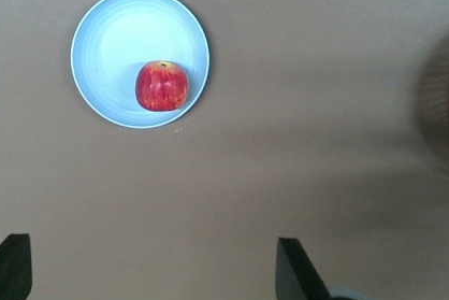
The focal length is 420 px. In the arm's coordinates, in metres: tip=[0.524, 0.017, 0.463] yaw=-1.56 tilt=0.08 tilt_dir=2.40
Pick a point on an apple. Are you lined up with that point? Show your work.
Apple: pixel (162, 86)
Going straight down, the gripper lands at: (190, 102)
Gap right in the image ≈ -0.036 m
Gap up in the image ≈ 0.027 m
Image right, in the arm's axes = (cos(yaw), sin(yaw)) = (cos(-1.56), sin(-1.56)) = (0.011, -1.000)
Image up, in the arm's axes = (-sin(yaw), cos(yaw)) = (1.000, 0.011)
Move = gap right * image right + gap up * image up = -0.036 * (0.011, -1.000) + 0.027 * (1.000, 0.011) = (0.027, 0.036) m
Goal = tip + move = (0.524, 0.017) + (0.027, 0.036) = (0.551, 0.053) m
Distance to move = sqrt(0.027^2 + 0.036^2) = 0.045 m
Lined up (within 0.02 m)? 0.045 >= 0.02, so no
